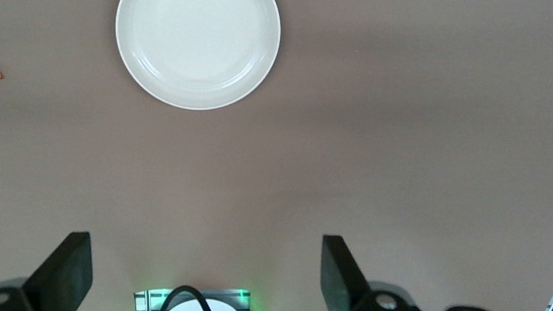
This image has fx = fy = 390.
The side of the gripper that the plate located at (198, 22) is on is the left.
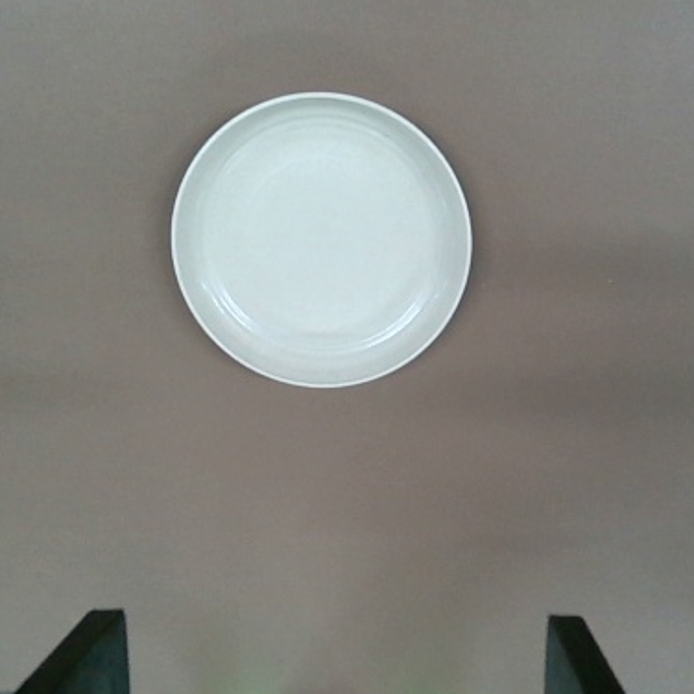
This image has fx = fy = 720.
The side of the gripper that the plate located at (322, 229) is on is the left.
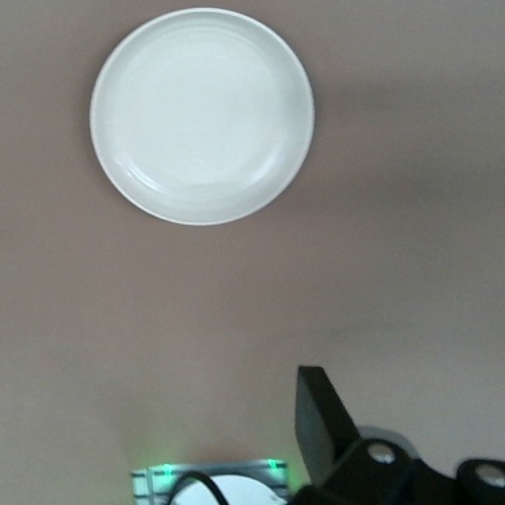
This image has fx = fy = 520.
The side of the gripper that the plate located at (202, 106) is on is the right.
